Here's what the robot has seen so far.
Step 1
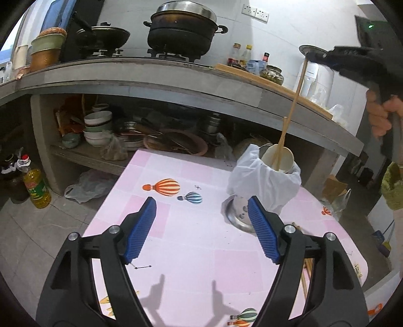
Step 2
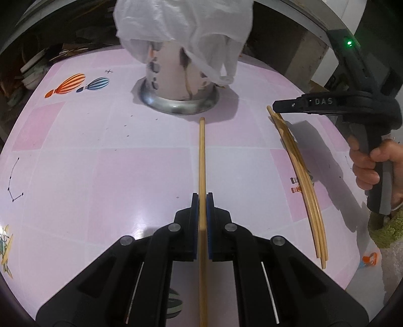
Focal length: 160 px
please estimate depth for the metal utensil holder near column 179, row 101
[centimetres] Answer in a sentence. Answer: It's about 18.0cm away.
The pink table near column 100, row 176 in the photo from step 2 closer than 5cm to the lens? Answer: nope
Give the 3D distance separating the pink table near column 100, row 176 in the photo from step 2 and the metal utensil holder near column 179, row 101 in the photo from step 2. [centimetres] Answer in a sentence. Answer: It's about 12.5cm.
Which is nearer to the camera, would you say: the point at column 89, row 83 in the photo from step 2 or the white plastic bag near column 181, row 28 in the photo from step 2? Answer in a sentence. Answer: The white plastic bag near column 181, row 28 in the photo from step 2 is nearer.
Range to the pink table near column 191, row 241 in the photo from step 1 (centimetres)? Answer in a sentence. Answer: It's roughly 27.2cm from the lens.
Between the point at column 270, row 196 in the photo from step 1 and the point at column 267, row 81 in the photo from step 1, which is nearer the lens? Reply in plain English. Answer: The point at column 270, row 196 in the photo from step 1.
